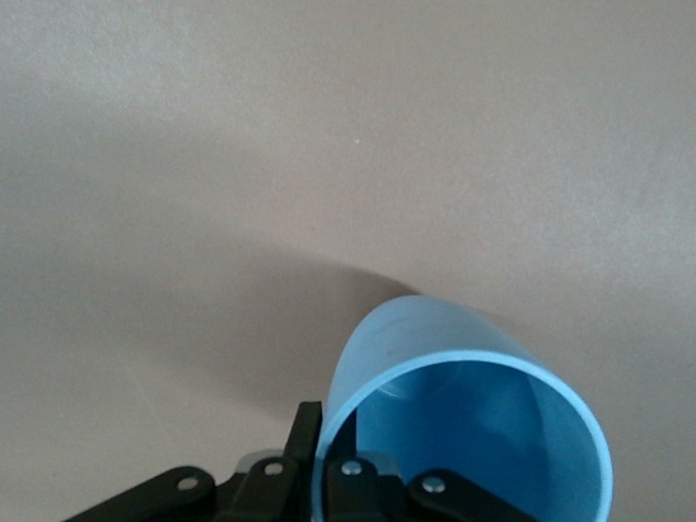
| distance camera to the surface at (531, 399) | 17.7 centimetres |
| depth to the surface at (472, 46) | 20.9 centimetres |
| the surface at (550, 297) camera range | 22.6 centimetres |
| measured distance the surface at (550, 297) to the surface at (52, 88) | 24.1 centimetres |
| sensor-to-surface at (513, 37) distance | 20.8 centimetres |
